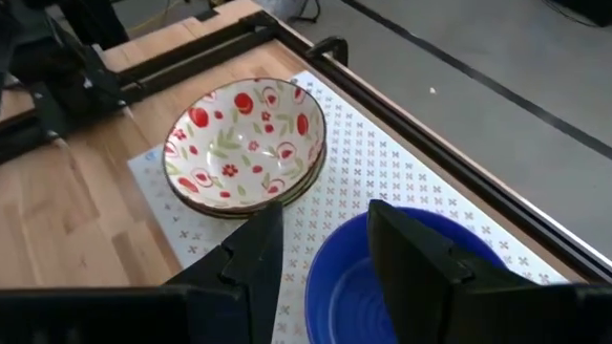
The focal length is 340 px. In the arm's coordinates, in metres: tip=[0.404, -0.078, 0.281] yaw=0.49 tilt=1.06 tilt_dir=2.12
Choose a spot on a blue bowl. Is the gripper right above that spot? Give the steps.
Blue bowl: at (351, 289)
Spot straight below the gripper: (336, 324)
Error right in the picture ≈ 0.012 m
Error up in the picture ≈ 0.023 m
Picture right, in the arm's axes = (cos(yaw), sin(yaw)) = (cos(0.49), sin(0.49)) = (0.882, 0.471)
Picture up, in the arm's axes = (-sin(yaw), cos(yaw)) = (-0.471, 0.882)
Move = error right × picture right + error up × picture up = 0.012 × (0.882, 0.471) + 0.023 × (-0.471, 0.882) = (0.000, 0.026) m
Target = tip + move = (0.404, -0.078) + (0.000, 0.026) = (0.404, -0.052) m
Distance to move = √(0.000² + 0.026²) = 0.026 m
Lined up (within 0.02 m)? 0.026 ≥ 0.02, so no
